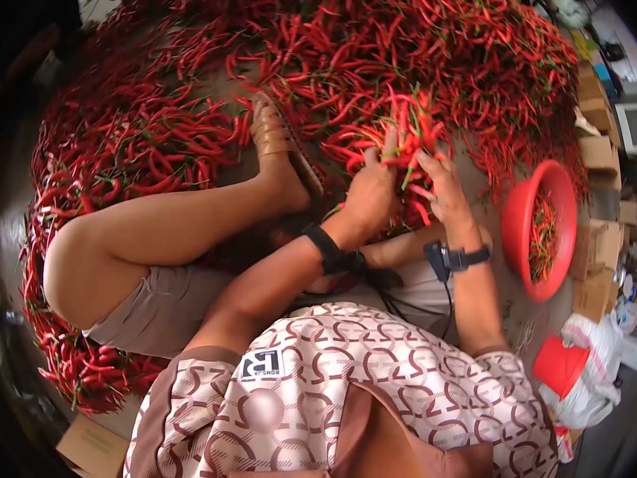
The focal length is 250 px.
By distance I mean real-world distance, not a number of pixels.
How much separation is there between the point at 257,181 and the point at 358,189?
160mm

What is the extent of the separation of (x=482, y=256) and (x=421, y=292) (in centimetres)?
15.3

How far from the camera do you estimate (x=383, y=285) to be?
0.43 meters

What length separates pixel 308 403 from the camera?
0.15 metres

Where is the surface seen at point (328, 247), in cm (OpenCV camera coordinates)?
(1.3, 1.1, 31.2)

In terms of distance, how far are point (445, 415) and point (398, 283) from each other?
30.2 cm

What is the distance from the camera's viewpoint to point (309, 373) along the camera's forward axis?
7.17 inches

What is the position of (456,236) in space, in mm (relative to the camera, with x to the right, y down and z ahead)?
(204, -4, 320)

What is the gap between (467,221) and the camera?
11.98 inches

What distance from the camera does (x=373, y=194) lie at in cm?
32.5

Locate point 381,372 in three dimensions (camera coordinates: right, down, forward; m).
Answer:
(0.056, 0.118, 0.190)

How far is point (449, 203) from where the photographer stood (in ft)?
1.00

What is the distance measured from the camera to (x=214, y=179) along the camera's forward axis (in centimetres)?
43.7

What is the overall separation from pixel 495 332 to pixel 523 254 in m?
0.37

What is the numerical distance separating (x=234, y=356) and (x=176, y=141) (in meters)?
0.39

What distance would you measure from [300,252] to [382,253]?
9.16 inches

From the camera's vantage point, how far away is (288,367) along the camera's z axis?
0.18 metres

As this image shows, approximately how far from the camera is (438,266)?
374 mm
